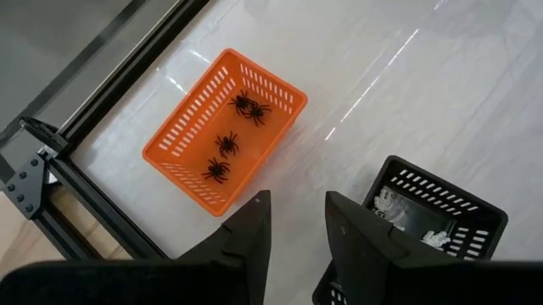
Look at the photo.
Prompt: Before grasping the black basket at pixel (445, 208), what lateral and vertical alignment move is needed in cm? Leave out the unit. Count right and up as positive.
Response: [16.6, -9.2]

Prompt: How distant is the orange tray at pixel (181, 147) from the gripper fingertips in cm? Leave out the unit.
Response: 25.2

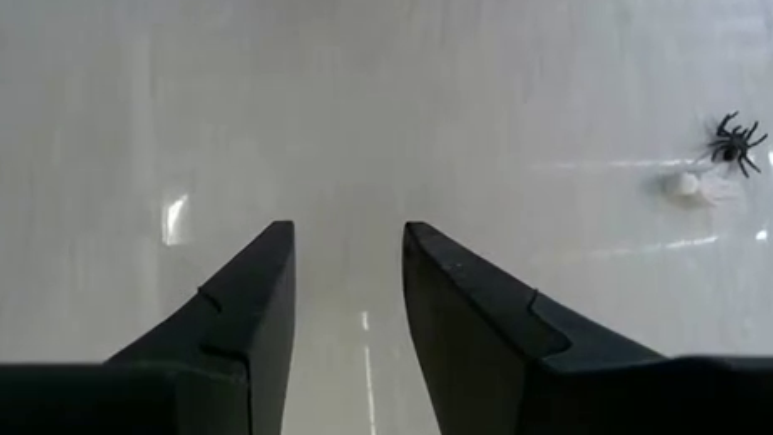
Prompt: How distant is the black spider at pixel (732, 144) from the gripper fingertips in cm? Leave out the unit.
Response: 28.4

